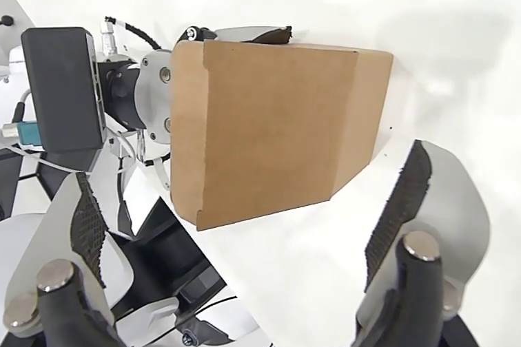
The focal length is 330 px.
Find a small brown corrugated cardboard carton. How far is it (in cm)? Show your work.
Position in the image: (271, 128)
Edges: (278, 211), (282, 45)
Span in pixels = sqrt((282 - 278)^2 + (211 - 45)^2) = 166 px
Physical span ≈ 8.2 cm
Depth = focal length * physical span / span in pixels = 330 * 8.2 / 166 = 16.3 cm
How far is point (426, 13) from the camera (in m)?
0.209
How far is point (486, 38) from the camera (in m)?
0.194
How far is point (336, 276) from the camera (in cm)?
29.7
